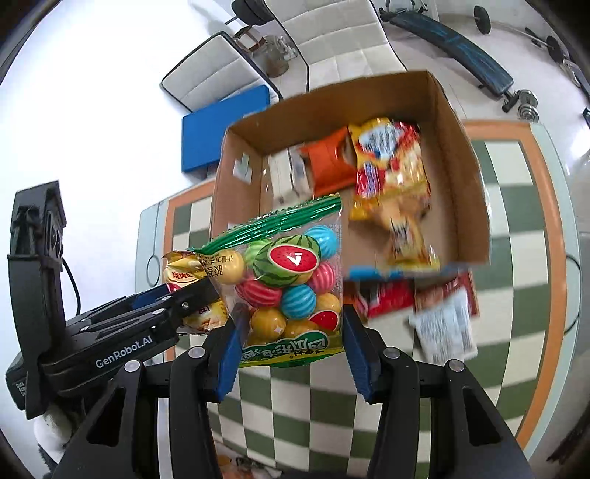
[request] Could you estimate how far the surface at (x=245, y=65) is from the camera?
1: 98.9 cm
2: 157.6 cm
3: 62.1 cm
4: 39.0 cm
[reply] 3
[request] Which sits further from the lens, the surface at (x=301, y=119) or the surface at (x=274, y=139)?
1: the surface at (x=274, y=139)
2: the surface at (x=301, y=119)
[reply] 1
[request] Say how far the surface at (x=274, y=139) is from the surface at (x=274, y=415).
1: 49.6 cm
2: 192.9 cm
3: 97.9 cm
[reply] 1
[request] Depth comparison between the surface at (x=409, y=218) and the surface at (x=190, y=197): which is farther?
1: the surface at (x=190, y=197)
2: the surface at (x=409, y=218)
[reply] 1
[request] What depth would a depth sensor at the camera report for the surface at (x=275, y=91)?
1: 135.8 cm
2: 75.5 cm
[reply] 2
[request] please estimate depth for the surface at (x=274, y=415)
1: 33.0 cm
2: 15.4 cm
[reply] 1
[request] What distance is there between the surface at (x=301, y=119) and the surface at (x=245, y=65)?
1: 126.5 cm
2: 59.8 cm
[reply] 2
